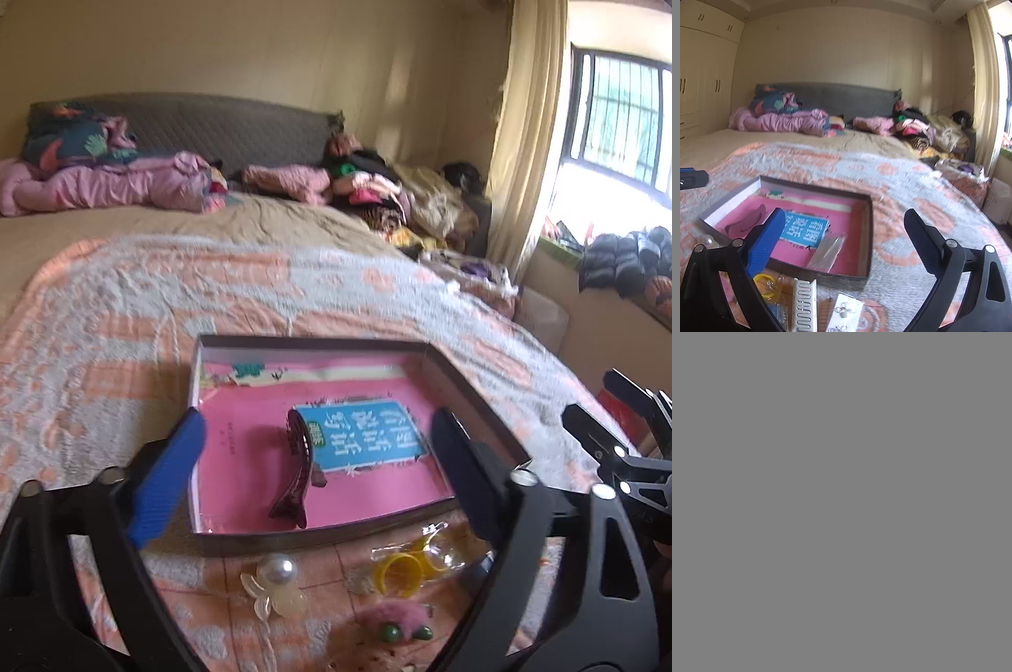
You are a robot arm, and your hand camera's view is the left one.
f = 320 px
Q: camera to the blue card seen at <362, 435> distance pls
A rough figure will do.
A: 294 mm
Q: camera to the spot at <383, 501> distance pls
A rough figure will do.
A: 235 mm
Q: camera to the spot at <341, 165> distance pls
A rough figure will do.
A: 1666 mm
